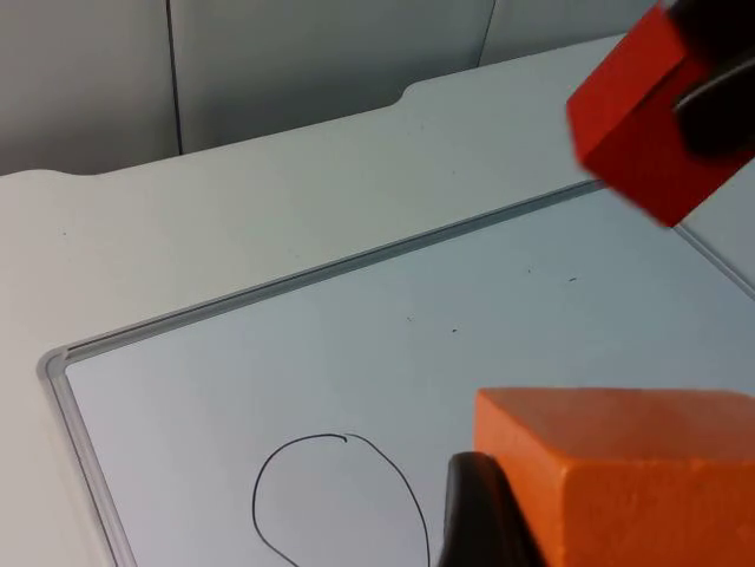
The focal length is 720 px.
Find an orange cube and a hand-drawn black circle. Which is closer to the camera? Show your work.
Orange cube: pixel (625, 454), depth ≈ 9.3 cm
Hand-drawn black circle: pixel (266, 502), depth ≈ 47.1 cm
Comparison: 9.3 < 47.1
Closer: orange cube
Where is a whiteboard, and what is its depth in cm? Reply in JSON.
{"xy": [496, 356], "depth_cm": 57.8}
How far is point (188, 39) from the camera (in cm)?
70.3
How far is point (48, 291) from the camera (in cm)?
57.4
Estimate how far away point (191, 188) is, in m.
0.678
